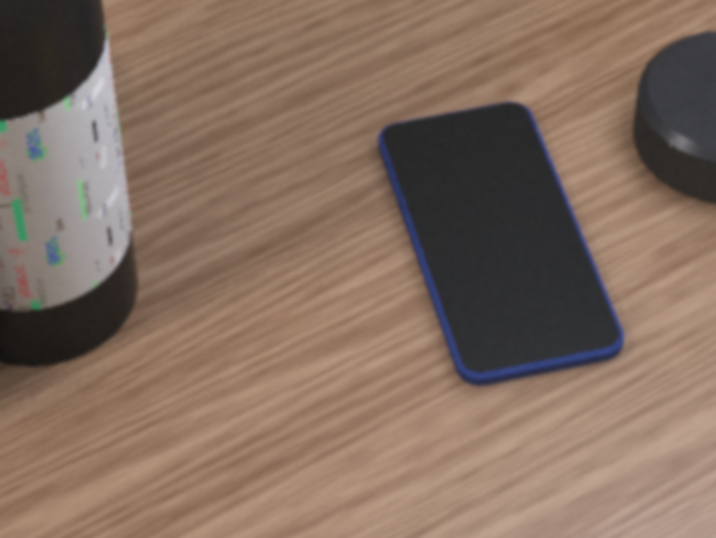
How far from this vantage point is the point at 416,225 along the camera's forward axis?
3.260 ft

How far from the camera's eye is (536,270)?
3.205 ft

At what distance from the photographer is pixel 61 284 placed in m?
0.916

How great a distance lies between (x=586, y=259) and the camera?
0.980 metres

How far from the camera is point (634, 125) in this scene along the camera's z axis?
102.6cm

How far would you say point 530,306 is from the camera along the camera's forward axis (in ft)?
3.162

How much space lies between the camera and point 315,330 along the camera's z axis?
0.966m

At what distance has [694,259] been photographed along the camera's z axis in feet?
3.250
